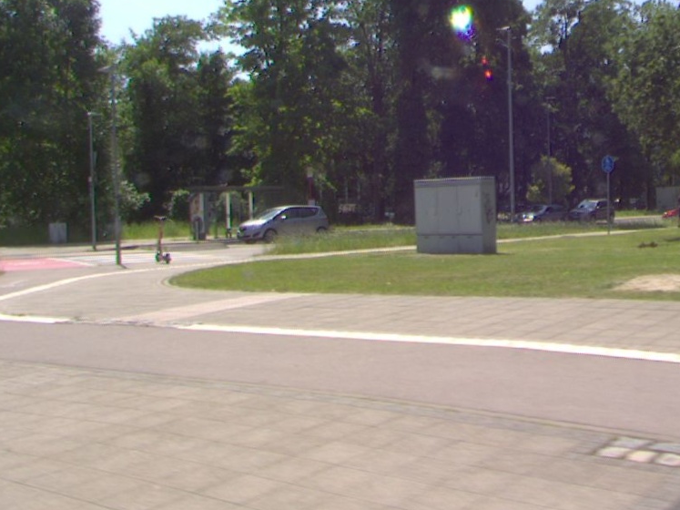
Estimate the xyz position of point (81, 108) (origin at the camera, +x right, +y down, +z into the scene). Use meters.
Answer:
(-12.10, -6.83, 46.29)

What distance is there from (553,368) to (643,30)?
23396mm

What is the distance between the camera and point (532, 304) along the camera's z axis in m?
9.68

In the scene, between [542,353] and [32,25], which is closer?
[542,353]

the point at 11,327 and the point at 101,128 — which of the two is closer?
the point at 11,327

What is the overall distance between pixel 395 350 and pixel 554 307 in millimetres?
2576

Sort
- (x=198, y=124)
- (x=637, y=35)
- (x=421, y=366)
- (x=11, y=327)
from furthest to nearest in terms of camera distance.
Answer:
(x=198, y=124), (x=637, y=35), (x=11, y=327), (x=421, y=366)

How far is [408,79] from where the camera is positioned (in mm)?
55789

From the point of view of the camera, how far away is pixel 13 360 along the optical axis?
8500mm

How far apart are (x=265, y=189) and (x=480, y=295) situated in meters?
35.3

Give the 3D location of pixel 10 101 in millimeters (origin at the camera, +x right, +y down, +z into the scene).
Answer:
(-14644, -6807, 44564)

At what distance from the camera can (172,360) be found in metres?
7.88

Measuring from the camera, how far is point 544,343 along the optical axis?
7263 mm

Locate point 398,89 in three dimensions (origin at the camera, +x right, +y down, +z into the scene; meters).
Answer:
(4.60, -12.28, 69.06)

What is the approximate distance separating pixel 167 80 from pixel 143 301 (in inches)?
1986

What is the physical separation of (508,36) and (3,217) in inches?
1429

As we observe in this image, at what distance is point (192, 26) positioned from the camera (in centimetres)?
6365

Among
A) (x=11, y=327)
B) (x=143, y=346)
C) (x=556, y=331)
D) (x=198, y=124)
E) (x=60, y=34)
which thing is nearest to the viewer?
(x=556, y=331)

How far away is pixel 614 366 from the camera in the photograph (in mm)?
6216

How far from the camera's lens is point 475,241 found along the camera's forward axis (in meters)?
19.6

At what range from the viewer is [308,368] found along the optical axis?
23.1 ft

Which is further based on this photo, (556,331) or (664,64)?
(664,64)

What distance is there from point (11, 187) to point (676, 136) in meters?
33.0
